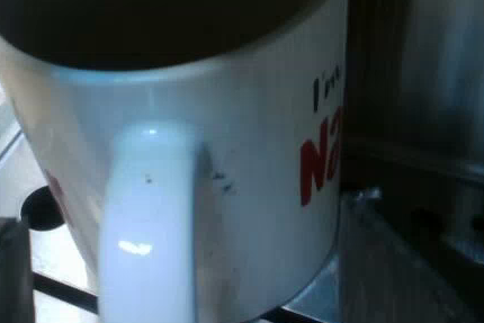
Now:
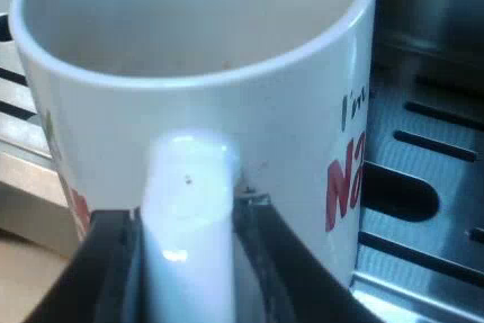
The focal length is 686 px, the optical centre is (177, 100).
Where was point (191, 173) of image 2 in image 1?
moved
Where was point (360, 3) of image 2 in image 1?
moved
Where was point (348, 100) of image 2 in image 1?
moved
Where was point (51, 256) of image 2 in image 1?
out of view
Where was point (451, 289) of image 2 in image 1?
out of view
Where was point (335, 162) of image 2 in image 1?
moved
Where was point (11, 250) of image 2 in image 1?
out of view
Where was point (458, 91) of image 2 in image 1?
out of view
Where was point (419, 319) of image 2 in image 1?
out of view
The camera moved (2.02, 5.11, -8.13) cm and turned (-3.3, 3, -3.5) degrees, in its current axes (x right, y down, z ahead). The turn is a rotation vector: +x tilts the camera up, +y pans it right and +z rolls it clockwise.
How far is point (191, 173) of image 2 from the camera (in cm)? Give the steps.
Match in image 1: it moved, so can't triangulate
Estimated depth ≈ 11.7 cm
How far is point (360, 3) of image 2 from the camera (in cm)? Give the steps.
Match in image 1: it moved, so can't triangulate
Estimated depth ≈ 15.2 cm
